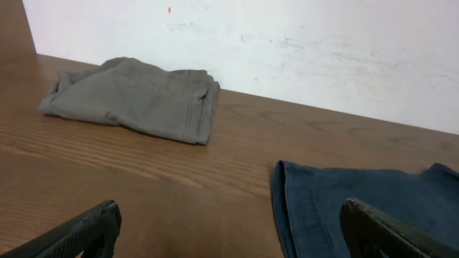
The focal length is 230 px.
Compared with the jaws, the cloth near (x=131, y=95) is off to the left.
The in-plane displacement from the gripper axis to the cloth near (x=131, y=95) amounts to 7.2 inches left and 2.3 inches down.
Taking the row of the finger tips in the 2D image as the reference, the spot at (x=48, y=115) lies above it.
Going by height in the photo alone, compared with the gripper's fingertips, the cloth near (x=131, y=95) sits higher.
